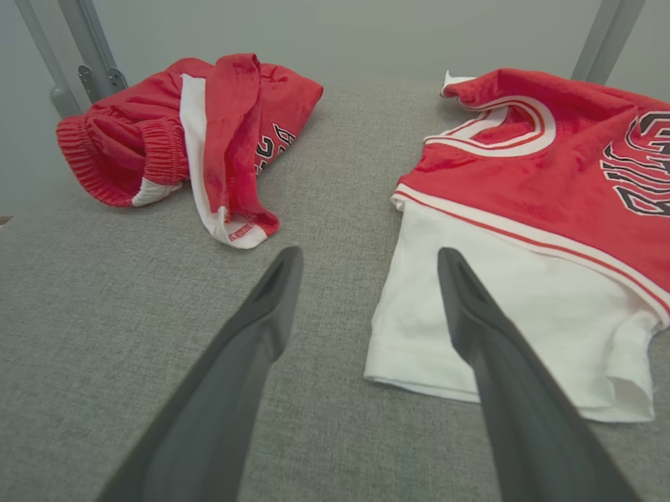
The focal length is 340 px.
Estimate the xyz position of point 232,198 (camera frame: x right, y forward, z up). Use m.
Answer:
(-0.057, 0.195, 0.030)

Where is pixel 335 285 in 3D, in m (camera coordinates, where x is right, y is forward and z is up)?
(0.001, 0.178, -0.018)

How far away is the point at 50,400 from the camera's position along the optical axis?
153mm

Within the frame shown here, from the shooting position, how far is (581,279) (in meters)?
0.158

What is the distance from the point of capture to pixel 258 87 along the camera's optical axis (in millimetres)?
226

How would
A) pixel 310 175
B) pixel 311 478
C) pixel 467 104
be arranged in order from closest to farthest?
1. pixel 311 478
2. pixel 310 175
3. pixel 467 104

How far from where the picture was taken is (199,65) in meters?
0.344

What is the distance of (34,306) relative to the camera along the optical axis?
0.182 m

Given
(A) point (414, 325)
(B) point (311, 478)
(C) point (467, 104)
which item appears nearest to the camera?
(B) point (311, 478)

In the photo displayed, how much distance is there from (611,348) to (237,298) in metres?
0.178

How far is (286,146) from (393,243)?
0.386 feet

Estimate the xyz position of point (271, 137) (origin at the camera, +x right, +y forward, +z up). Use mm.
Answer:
(-44, 238, 80)

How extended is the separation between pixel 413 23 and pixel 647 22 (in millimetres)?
408

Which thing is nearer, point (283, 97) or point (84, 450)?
point (84, 450)

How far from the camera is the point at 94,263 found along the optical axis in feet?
0.647

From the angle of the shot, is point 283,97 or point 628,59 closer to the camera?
point 283,97

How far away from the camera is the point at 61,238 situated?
0.214 m

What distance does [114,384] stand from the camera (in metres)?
0.155

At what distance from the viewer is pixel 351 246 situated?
0.194 m

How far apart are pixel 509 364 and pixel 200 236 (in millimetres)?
182

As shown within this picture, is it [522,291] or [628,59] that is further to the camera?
[628,59]

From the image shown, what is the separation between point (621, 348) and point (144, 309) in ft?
0.736

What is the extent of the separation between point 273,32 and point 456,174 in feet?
1.999
